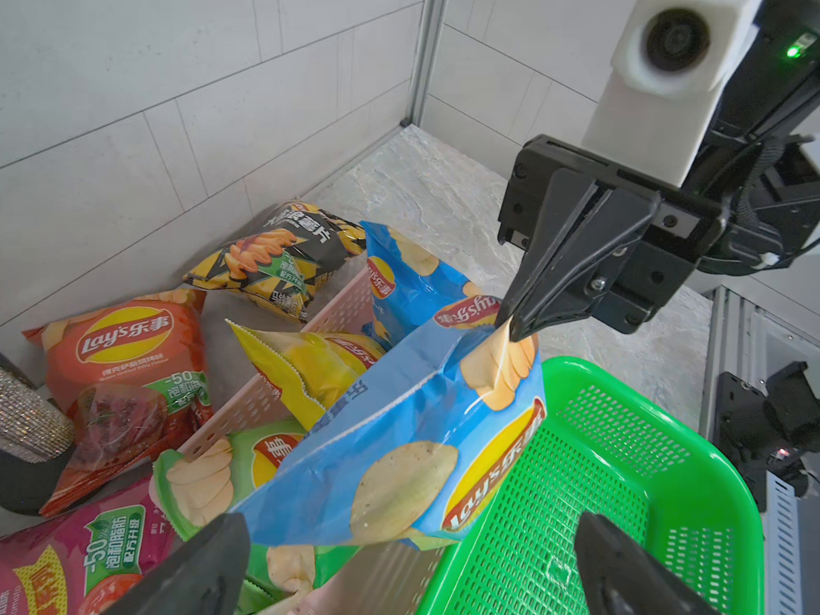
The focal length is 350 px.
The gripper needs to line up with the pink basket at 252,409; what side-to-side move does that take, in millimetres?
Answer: 161 millimetres to the left.
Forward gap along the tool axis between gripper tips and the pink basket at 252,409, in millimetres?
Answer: Around 214 millimetres forward.
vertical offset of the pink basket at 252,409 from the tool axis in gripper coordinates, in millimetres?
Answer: It's 144 millimetres down.
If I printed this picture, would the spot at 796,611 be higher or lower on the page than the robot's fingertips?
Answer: The spot at 796,611 is lower in the picture.
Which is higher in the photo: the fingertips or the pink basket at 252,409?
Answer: The pink basket at 252,409 is higher in the photo.
